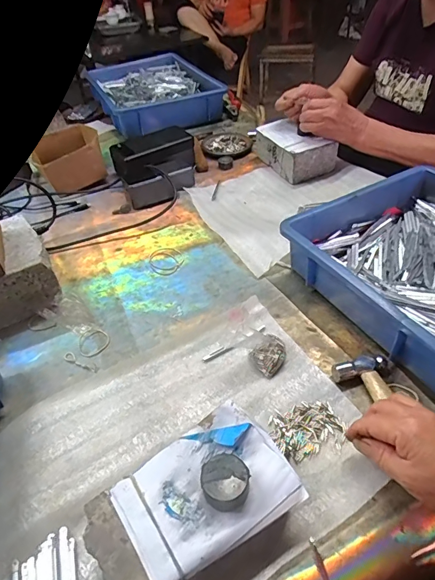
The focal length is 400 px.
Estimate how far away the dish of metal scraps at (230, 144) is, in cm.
91.5
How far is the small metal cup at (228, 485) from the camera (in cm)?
32.5
